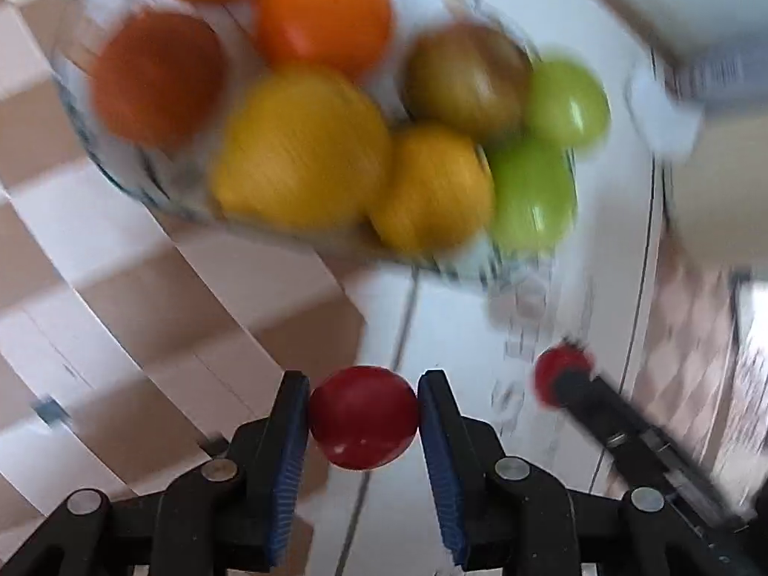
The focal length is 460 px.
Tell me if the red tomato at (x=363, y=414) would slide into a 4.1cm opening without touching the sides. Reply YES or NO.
YES.
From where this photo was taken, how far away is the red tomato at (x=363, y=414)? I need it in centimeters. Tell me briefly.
Approximately 10.9cm.
